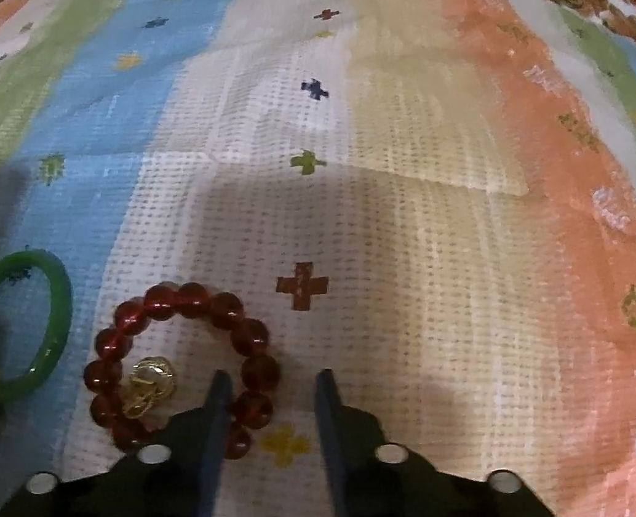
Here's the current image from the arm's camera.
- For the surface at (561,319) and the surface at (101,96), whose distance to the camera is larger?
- the surface at (101,96)
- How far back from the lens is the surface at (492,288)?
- about 6 in
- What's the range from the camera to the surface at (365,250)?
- about 6 in
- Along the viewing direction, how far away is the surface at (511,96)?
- about 9 in
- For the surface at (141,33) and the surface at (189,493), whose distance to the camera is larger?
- the surface at (141,33)
